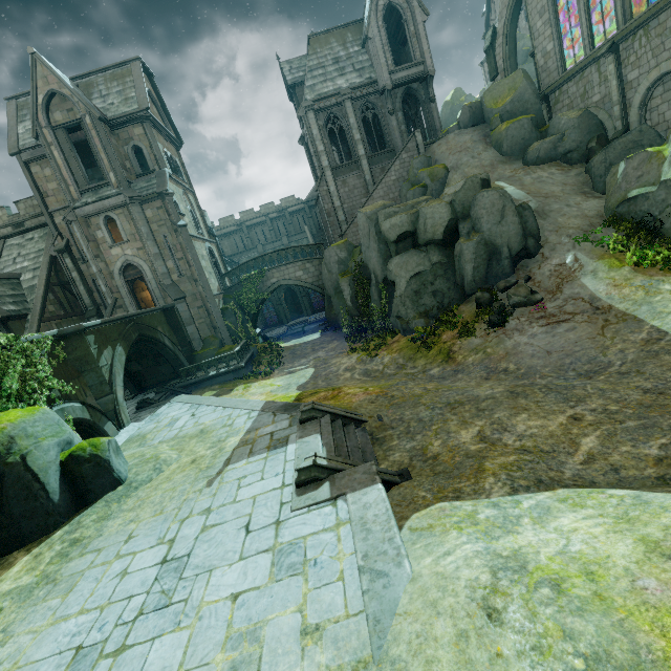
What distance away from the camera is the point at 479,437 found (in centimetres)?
818

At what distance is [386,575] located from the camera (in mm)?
4520

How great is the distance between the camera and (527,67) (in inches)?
1559

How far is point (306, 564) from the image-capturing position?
5129mm

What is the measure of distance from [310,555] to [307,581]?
44cm

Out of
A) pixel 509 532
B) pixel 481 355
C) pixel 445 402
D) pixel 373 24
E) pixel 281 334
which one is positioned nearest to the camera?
pixel 509 532

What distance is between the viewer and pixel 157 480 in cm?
939

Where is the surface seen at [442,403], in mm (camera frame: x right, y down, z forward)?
(3328, 2094, 10391)

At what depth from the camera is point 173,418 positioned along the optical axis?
14.6 metres

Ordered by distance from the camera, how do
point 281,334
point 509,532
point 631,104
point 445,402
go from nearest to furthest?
point 509,532 < point 445,402 < point 631,104 < point 281,334

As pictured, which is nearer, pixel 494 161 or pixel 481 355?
pixel 481 355

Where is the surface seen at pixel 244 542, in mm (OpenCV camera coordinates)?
(-1618, 3693, 5984)

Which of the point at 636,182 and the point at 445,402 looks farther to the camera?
the point at 636,182

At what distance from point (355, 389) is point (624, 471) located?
352 inches

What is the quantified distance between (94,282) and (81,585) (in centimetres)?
2503

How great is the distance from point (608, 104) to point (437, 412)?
22189mm

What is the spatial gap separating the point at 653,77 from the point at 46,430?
2938 centimetres

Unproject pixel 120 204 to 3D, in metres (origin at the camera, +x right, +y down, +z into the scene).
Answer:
(-14.53, -8.80, 22.62)

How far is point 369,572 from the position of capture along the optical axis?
15.2 feet

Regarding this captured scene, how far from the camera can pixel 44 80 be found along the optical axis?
21.0 meters

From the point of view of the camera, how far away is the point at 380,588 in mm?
4367

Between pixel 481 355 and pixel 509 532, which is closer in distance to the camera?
pixel 509 532

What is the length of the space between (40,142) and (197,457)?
25.1 metres
